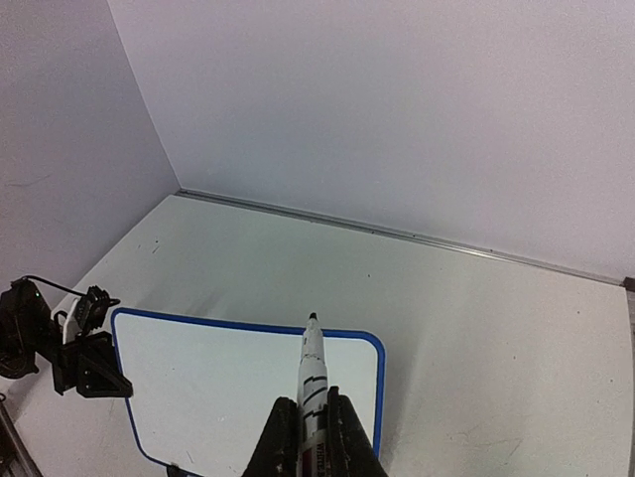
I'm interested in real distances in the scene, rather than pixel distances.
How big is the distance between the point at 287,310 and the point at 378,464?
1.626ft

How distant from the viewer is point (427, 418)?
37.1 centimetres

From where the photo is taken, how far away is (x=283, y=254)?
0.65 m

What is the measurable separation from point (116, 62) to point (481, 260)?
0.93 m

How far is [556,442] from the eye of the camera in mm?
295

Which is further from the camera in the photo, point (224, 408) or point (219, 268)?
point (219, 268)

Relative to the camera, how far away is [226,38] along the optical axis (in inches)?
21.39

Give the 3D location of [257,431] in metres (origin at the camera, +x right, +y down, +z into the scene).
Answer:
(-0.051, 0.185, 0.291)

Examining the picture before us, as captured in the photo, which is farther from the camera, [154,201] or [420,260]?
[154,201]

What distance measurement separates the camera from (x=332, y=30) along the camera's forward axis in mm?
450

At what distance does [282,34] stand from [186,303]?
1.642ft

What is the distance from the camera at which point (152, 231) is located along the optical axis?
0.80 meters

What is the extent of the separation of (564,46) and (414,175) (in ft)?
1.06

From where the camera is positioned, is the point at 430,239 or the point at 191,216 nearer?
the point at 430,239

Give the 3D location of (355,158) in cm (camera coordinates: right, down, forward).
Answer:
(8.1, -14.4, 59.7)

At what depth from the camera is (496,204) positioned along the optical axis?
0.51 m

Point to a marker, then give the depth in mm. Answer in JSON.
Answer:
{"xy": [312, 376], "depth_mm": 101}

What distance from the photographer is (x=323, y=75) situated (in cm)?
51.2
